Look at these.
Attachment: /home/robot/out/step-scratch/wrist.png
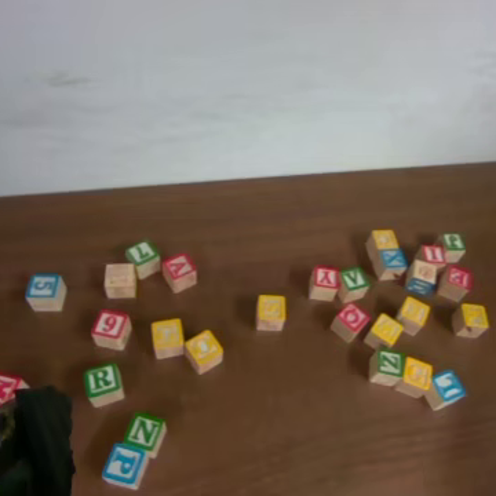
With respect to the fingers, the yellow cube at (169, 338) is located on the left.
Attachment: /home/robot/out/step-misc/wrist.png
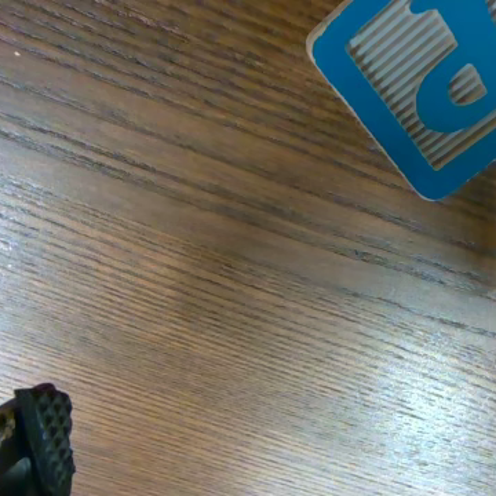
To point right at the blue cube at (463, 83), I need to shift 2.4 cm to the right and 6.6 cm up.
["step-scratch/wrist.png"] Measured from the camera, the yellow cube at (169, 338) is 47.6 cm away.
